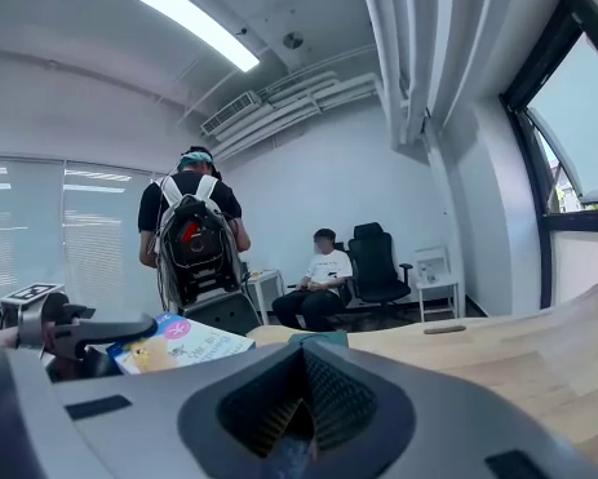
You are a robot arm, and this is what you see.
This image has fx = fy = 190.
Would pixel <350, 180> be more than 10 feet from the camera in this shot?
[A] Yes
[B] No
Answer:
B
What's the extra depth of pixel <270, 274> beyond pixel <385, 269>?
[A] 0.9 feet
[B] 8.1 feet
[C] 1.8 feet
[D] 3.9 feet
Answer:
C
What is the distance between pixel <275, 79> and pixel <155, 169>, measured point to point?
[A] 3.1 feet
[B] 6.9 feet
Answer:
B
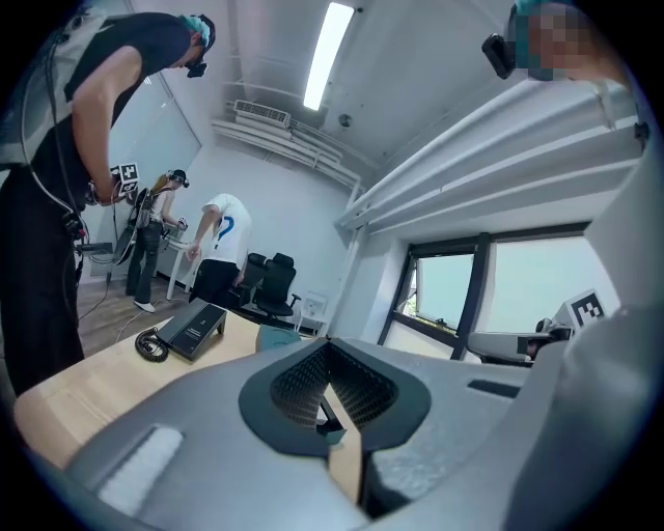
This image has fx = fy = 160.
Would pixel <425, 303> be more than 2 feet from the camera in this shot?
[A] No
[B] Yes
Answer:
B
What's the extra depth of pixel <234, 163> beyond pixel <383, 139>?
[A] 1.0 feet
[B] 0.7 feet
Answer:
A
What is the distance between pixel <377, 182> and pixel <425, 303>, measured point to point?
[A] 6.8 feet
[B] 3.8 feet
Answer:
A
